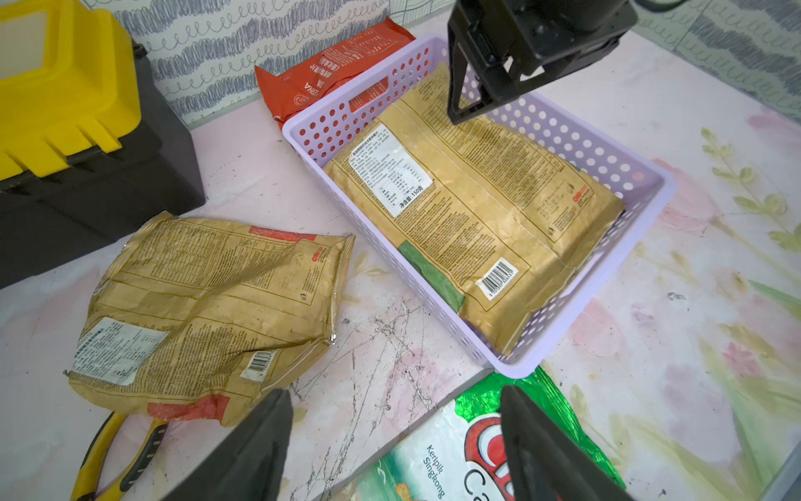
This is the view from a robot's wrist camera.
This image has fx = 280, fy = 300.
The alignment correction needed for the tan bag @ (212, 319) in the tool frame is 7.1 inches left and 3.9 inches down.
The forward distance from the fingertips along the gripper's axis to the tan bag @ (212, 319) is 6.0 inches.
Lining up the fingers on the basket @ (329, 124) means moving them 3.3 inches left and 2.1 inches up.
